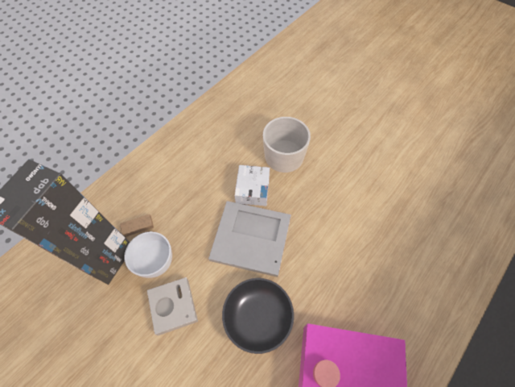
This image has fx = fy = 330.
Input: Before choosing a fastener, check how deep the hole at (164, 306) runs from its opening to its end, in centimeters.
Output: 1.0 centimetres.
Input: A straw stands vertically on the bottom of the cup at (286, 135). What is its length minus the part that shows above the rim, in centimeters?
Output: 6.1 centimetres.
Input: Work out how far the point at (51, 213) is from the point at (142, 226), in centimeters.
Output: 20.8 centimetres.
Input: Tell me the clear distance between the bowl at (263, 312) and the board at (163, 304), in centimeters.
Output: 4.1 centimetres.
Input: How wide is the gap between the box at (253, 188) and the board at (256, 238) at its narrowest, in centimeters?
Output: 0.4 centimetres.
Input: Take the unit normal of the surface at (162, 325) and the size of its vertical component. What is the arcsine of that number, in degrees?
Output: 90°.
